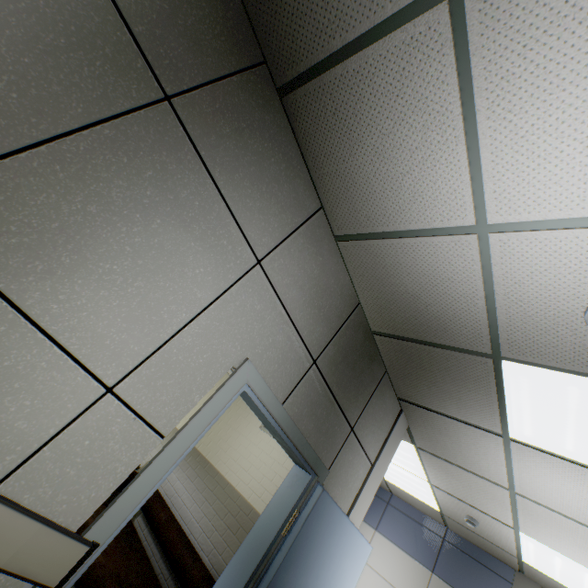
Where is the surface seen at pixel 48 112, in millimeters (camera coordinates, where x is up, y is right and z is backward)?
(673, -911, -1090)

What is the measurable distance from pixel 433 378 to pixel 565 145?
77.6 inches

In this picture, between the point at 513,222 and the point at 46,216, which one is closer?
the point at 46,216

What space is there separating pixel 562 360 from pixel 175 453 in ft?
7.38

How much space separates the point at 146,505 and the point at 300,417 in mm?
2887

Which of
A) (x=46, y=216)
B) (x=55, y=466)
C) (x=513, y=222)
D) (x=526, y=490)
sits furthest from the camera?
(x=526, y=490)

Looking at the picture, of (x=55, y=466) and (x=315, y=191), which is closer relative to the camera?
(x=55, y=466)

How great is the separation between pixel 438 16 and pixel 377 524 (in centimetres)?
685

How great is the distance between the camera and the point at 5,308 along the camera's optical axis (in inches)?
41.6

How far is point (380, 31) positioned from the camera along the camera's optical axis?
129 centimetres

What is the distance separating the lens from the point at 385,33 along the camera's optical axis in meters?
1.29

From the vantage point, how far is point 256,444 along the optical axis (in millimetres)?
3852

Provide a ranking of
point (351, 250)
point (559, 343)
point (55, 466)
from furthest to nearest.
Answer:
point (351, 250) > point (559, 343) > point (55, 466)

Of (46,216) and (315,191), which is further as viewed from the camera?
(315,191)

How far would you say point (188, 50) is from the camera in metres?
1.42

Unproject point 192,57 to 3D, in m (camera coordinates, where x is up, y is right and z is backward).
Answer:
(1.15, -0.49, -1.43)

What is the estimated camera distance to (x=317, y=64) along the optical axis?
5.06 ft

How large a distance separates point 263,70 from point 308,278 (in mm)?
1291

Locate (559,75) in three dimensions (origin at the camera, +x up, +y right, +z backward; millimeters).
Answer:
(779, 946, -1050)

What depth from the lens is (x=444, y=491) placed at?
4.06 m

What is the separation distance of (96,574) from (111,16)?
3.71 m

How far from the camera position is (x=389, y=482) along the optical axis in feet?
17.5

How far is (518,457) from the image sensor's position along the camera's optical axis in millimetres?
2566
